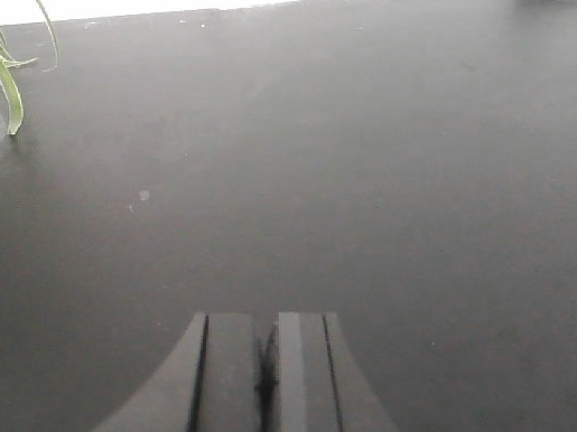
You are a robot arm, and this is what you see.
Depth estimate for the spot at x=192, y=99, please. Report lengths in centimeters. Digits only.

54.8

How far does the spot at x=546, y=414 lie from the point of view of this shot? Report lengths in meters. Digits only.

0.243

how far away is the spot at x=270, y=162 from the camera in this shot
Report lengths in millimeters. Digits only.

438

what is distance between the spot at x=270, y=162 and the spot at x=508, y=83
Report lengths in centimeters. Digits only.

24.8

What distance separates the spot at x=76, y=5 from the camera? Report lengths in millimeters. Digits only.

759

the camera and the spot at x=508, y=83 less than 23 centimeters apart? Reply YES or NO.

NO.

